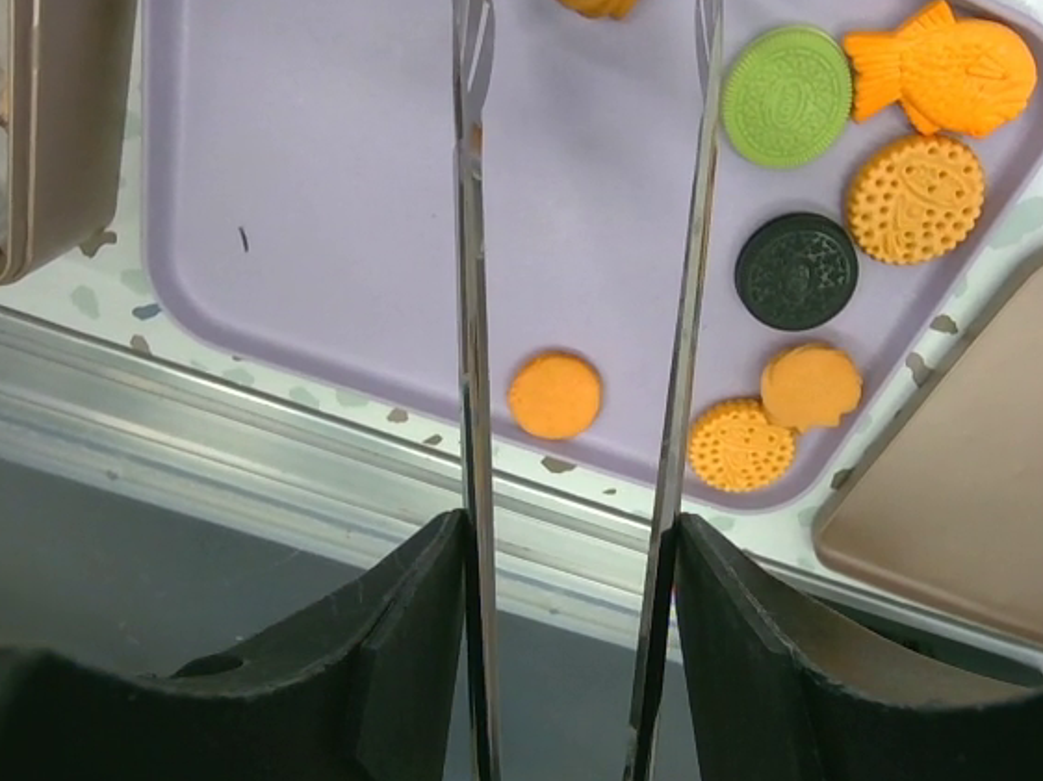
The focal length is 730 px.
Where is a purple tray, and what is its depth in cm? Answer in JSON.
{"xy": [321, 192], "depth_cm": 28.4}
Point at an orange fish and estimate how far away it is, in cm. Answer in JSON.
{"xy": [943, 65], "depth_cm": 23.5}
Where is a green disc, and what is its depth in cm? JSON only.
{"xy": [787, 95], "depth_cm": 25.0}
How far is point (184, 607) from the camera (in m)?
0.42
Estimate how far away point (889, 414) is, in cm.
33.1
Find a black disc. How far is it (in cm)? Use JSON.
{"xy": [797, 269], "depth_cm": 27.8}
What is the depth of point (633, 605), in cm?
40.6
